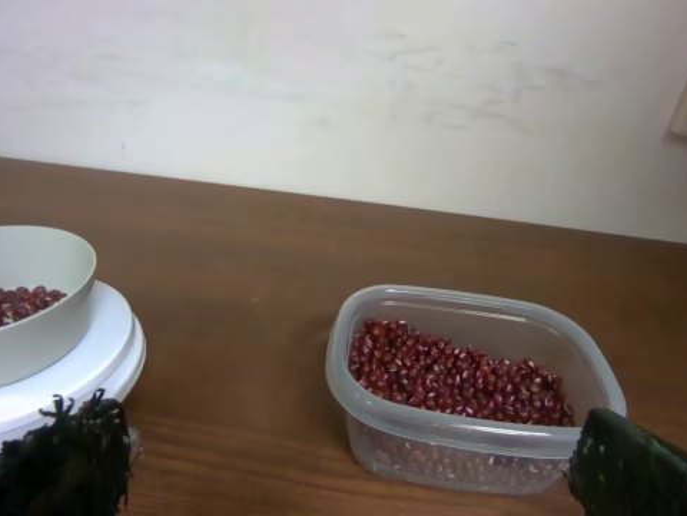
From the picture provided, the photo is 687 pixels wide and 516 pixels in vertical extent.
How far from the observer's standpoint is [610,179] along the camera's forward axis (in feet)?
1.90

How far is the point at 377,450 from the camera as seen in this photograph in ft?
0.84

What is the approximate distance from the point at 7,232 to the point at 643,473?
14.58 inches

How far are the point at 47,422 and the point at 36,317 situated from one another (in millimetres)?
60

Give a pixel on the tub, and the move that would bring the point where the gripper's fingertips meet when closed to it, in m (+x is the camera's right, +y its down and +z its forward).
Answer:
(477, 445), offset (0.062, 0.055, 0.127)

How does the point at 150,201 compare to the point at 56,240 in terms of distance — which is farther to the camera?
the point at 150,201

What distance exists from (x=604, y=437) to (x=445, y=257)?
43.8cm

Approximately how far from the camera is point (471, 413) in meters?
0.28

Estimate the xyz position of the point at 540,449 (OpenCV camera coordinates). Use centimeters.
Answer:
(9.5, 9.2, 22.0)

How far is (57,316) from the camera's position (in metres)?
0.26

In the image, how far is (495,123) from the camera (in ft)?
1.84

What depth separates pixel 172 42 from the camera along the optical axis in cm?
55.8

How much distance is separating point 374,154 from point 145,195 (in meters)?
0.29

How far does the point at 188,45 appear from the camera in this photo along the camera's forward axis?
55.8cm

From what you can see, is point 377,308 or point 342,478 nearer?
point 342,478

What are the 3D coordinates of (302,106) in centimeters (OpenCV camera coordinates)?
(-5.0, -18.7, 57.8)

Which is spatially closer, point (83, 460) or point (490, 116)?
point (83, 460)

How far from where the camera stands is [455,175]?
597mm
